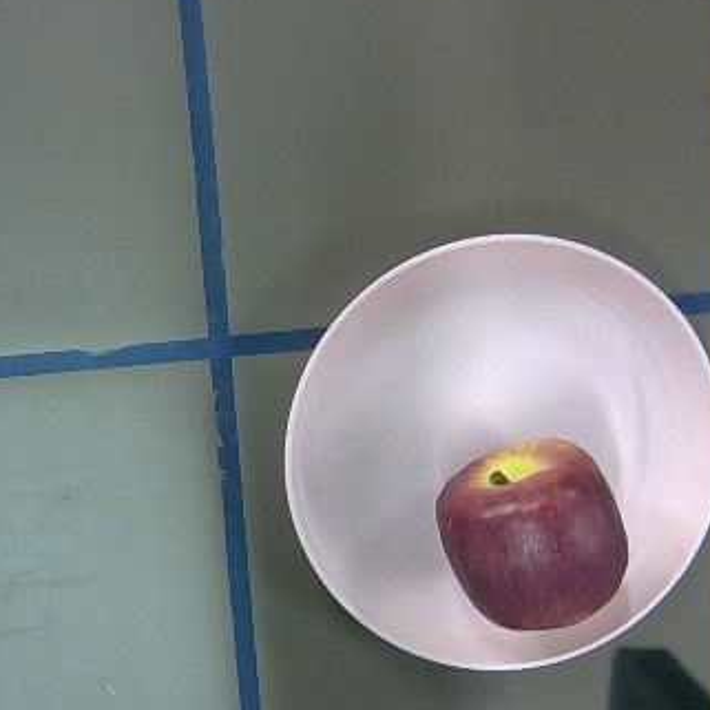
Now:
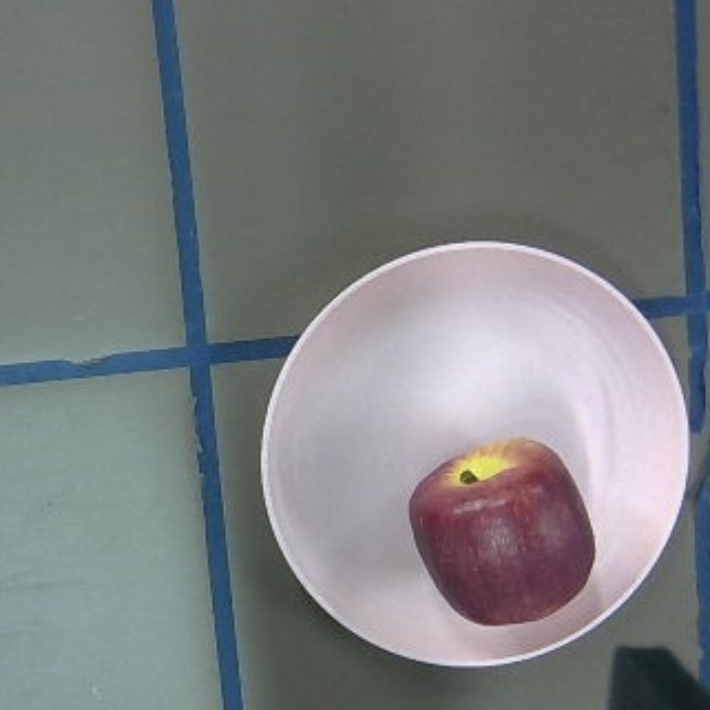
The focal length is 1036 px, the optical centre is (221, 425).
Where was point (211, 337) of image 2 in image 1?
[233, 328]
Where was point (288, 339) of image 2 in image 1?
[314, 332]
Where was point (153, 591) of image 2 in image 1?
[171, 588]
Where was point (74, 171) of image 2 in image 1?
[94, 155]
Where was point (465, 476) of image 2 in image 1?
[496, 477]
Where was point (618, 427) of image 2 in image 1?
[651, 427]
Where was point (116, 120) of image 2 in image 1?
[138, 102]
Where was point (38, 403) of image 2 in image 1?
[55, 395]
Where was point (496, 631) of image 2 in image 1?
[525, 636]
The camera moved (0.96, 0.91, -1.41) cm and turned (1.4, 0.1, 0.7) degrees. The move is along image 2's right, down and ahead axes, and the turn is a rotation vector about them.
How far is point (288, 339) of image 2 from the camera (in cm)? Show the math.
Same point in image 1: (314, 332)
Lens distortion: small
Corrected for the turn = (314, 332) rotated by (-1.4, -0.1, -0.7) degrees = (311, 356)
Shift in x = 311 − 288 = 23 px
Pixels from centre = 311 − 221 = 90 px
Depth = (focal length × move right − pixels from centre × move ahead) / shift = (1036 × 0.96 − 90 × (-1.41)) / 23 = (994.56 − (-126.9)) / 23 = 1121.46 / 23 = 48.8 cm
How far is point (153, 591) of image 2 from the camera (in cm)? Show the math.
Same point in image 1: (171, 588)
Lens distortion: small
Corrected for the turn = (171, 588) rotated by (-1.4, -0.1, -0.7) degrees = (171, 615)
Shift in y = 615 − 591 = 24 px
Pixels from centre = 615 − 425 = 190 px
Depth = (focal length × move down − pixels from centre × move ahead) / shift = (1036 × 0.91 − 190 × (-1.41)) / 24 = (942.76 − (-267.9)) / 24 = 1210.66 / 24 = 50.4 cm
